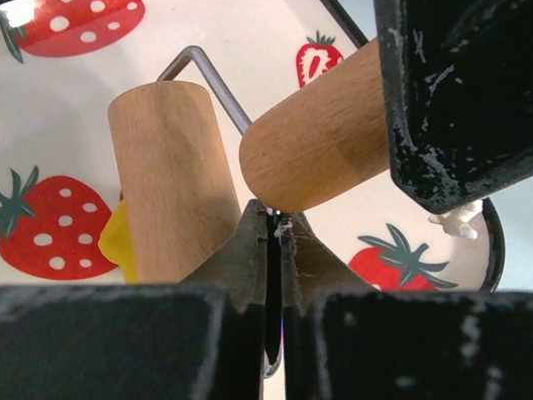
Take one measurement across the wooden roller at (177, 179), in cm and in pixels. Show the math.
True size ~ 3.5 cm
Edges: (124, 190), (229, 169)
Size in the image = sqrt((229 - 124)**2 + (190 - 169)**2) = 107 px
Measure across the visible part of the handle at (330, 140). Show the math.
True size ~ 2.6 cm
Edges: (298, 92), (359, 183)
Size in the image = sqrt((359 - 298)**2 + (183 - 92)**2) = 110 px
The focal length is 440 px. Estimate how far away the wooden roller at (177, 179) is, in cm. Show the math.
Depth = focal length * true size / size in the image = 440 * 3.5 / 107 = 14.4 cm
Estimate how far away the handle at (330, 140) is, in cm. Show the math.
Depth = focal length * true size / size in the image = 440 * 2.6 / 110 = 10.4 cm
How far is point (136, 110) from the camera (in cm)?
14.6
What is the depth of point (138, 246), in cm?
13.8
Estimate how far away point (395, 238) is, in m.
0.240
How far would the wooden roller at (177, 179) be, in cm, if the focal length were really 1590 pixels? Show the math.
Depth = focal length * true size / size in the image = 1590 * 3.5 / 107 = 52.0 cm
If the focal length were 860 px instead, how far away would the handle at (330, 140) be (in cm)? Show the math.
Depth = focal length * true size / size in the image = 860 * 2.6 / 110 = 20.3 cm
